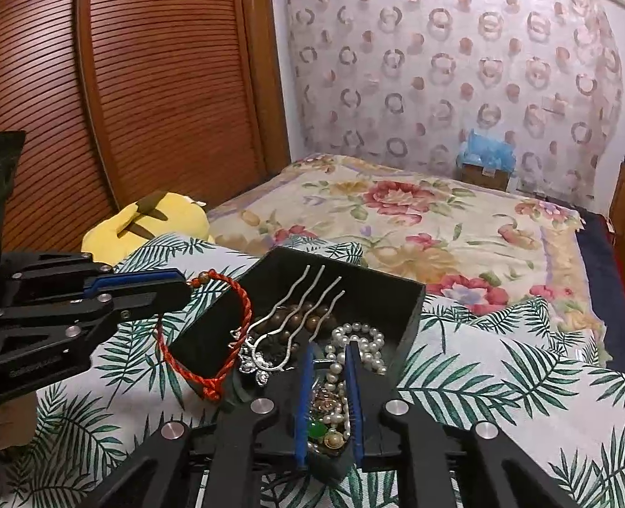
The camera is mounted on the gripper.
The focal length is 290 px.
the spot at pixel (325, 97) depth ... 192.9cm.
nearer of the spot at pixel (424, 436) and the spot at pixel (523, 97) ... The spot at pixel (424, 436).
the spot at pixel (504, 169)–the spot at pixel (145, 201) distance ... 179.8cm.
spatial distance the spot at pixel (424, 436) to the spot at pixel (325, 97) ... 222.5cm.
further back: the spot at pixel (145, 201) or the spot at pixel (454, 368) ... The spot at pixel (145, 201).
lens-to-spot at pixel (504, 169) distance ... 143.0cm.
distance the spot at pixel (454, 368) to the spot at pixel (523, 97) ... 189.0cm.
